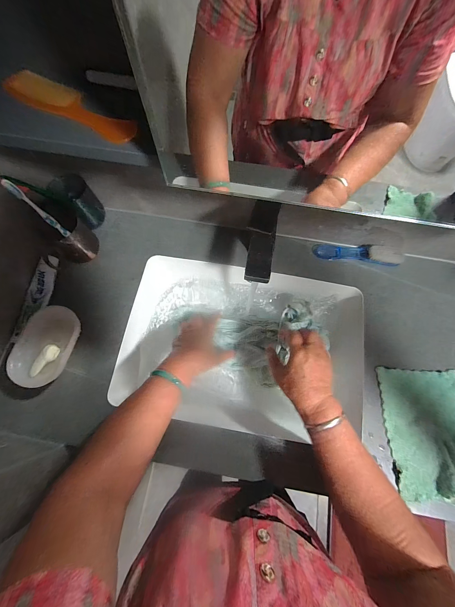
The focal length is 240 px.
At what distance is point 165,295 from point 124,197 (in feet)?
0.807

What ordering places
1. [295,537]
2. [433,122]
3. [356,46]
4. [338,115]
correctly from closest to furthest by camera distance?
[295,537] → [356,46] → [338,115] → [433,122]

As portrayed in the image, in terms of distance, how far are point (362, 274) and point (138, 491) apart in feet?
4.139

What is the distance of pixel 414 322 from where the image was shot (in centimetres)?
51.6

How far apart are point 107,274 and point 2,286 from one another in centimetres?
20.1

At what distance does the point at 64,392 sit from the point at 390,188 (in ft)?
2.930

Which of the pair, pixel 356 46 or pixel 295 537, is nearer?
pixel 295 537

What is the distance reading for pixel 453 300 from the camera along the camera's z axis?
523 millimetres

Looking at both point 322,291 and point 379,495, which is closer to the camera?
point 379,495

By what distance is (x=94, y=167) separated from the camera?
508mm

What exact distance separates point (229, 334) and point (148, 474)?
3.223ft

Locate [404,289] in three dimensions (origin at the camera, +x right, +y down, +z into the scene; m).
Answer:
(0.394, -0.030, 0.535)

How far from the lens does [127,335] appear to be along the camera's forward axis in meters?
0.516

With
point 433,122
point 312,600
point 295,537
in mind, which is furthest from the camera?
point 433,122

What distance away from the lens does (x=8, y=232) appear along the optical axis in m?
0.481

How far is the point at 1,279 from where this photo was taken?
1.630 feet

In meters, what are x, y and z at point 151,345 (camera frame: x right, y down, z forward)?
(-0.180, 0.099, 0.569)

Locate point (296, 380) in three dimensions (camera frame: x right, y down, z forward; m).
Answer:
(0.113, 0.127, 0.395)

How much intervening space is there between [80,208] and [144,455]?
1.704ft

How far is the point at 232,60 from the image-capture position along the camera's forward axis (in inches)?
18.30

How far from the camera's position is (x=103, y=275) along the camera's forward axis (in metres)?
0.556

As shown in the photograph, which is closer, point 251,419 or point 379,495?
point 379,495

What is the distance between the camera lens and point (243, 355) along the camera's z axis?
1.869ft
